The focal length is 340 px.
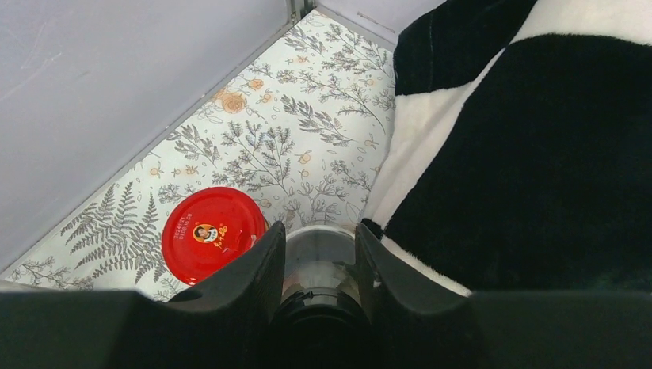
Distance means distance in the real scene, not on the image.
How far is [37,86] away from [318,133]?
0.883ft

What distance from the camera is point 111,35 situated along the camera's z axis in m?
0.33

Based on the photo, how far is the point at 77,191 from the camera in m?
0.39

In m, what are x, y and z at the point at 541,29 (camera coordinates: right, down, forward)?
(0.139, -0.100, 0.217)

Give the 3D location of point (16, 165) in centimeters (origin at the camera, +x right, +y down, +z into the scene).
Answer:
(-30.0, -1.9, 32.7)

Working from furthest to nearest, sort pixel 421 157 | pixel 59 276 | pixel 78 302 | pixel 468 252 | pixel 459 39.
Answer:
pixel 59 276, pixel 459 39, pixel 421 157, pixel 468 252, pixel 78 302

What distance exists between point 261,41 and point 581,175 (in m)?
0.41

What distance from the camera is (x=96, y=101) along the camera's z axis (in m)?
0.35

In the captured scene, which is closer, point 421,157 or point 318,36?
point 421,157

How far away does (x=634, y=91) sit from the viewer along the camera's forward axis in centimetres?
17.7

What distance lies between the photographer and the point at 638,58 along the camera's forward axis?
0.18 meters

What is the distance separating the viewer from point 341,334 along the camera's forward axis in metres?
0.09

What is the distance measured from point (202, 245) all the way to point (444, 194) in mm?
158

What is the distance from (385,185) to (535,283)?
139mm

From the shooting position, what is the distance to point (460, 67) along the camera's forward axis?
31.9 cm

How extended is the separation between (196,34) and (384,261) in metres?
0.41

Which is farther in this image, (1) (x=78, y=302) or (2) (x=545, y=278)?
(2) (x=545, y=278)

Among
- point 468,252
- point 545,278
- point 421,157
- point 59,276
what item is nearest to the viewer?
point 545,278

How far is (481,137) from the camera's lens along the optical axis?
220 mm

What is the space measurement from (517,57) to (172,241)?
252 millimetres

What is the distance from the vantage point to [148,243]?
34.9 cm

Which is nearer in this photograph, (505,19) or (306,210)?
(505,19)

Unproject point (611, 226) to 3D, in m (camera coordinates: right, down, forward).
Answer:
(0.148, 0.022, 0.174)
